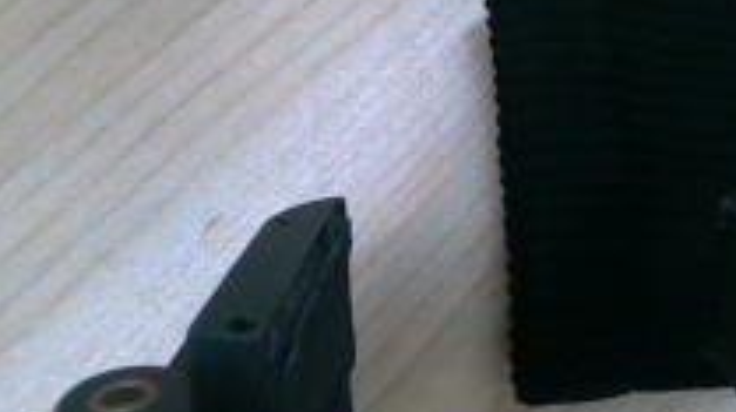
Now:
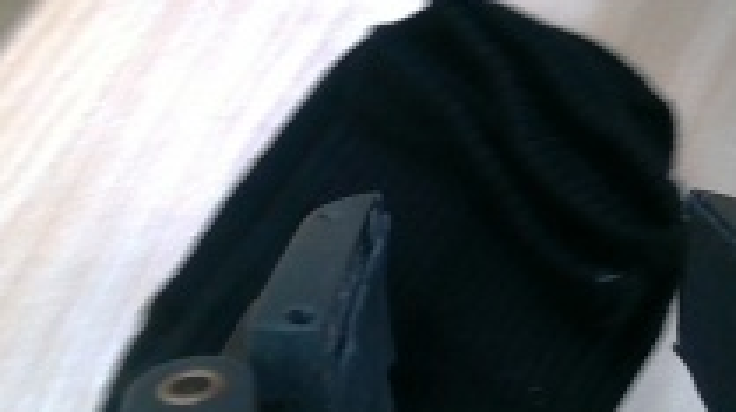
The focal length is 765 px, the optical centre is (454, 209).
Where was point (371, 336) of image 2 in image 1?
on the gripper
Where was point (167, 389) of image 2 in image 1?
on the gripper
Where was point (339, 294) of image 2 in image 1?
on the gripper
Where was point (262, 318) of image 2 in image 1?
on the gripper
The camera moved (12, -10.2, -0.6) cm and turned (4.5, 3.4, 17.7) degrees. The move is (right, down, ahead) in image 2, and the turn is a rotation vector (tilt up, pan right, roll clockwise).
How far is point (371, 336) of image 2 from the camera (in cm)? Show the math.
Same point in image 1: it moves with the camera, so can't triangulate
Depth by eye ≈ 9.3 cm
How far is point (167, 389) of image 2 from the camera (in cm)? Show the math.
Same point in image 1: it moves with the camera, so can't triangulate
Depth by eye ≈ 6.9 cm
